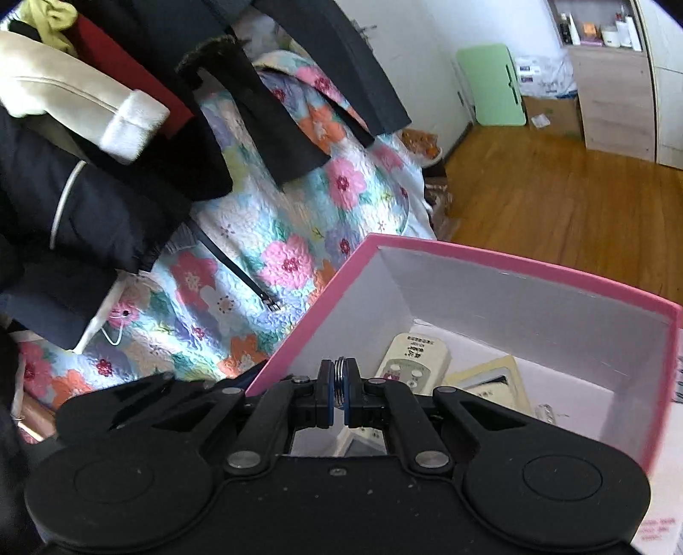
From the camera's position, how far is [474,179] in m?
1.518

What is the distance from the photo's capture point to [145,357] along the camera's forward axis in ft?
2.330

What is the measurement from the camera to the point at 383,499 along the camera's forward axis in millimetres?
47

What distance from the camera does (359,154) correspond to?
0.914m

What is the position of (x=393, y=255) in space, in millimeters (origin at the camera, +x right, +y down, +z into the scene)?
(38, -28, 221)

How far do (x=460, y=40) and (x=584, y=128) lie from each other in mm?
952

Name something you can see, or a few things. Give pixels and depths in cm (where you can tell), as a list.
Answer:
- thin metal ring (340, 380)
- pink box (529, 267): 14.1 cm
- quilt (278, 256): 79.4 cm

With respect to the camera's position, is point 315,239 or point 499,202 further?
point 499,202

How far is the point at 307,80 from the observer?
0.724 meters

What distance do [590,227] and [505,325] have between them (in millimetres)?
1224

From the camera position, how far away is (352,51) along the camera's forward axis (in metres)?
0.600

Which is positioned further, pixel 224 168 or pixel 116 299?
pixel 224 168

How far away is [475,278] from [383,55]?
63.07 inches

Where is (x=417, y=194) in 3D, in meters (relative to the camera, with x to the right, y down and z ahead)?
(0.281, -0.366, 1.091)

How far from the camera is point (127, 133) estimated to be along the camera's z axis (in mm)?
359

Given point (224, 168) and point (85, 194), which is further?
point (224, 168)

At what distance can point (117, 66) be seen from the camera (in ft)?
1.097

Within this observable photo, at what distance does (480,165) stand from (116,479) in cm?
190.4
